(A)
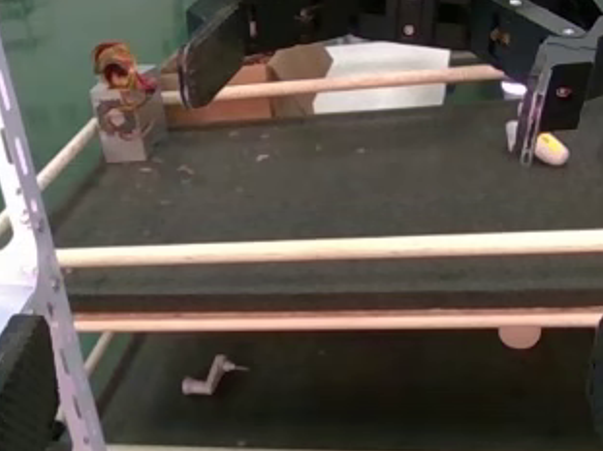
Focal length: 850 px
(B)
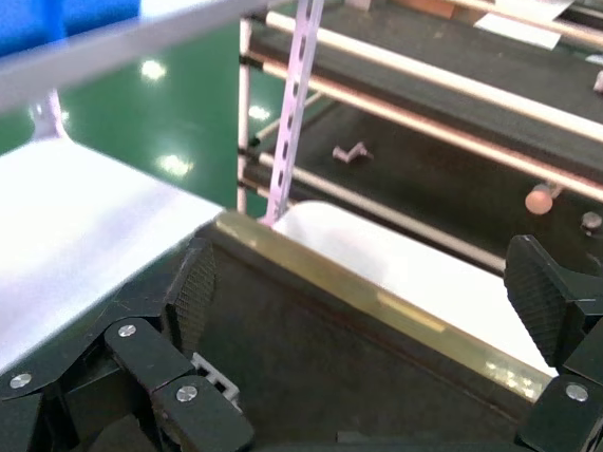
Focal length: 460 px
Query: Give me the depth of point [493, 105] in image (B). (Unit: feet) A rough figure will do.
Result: 3 feet
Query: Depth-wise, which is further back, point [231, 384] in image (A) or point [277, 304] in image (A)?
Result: Point [231, 384] in image (A)
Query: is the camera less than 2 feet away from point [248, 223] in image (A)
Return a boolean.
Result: False
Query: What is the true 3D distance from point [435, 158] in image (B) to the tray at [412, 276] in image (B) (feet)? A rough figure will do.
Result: 4 feet
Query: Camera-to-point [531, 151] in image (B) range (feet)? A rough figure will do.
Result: 3 feet
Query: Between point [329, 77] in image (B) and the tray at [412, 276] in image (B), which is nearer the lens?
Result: The tray at [412, 276] in image (B)
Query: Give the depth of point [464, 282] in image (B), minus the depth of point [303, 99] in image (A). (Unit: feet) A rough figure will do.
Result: -4 feet
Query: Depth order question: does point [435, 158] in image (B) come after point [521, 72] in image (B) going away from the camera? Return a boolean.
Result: True
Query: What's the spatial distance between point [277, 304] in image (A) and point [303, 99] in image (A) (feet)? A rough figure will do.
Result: 3 feet
